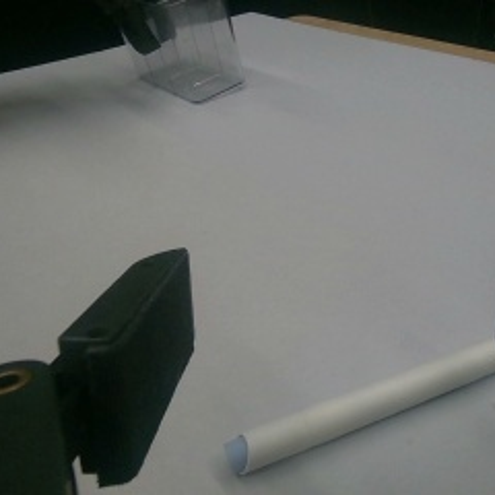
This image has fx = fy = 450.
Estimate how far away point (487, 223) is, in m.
0.250
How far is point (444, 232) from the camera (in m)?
0.247
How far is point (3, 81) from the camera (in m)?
0.507
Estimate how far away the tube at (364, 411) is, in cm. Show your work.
Actual size ≈ 1.1 cm
Opposite edges: (357, 392), (369, 423)
Size in the image = sqrt((369 - 357)^2 + (423 - 392)^2) = 33 px
Depth = focal length * actual size / size in the image = 450 * 1.1 / 33 = 15.0 cm
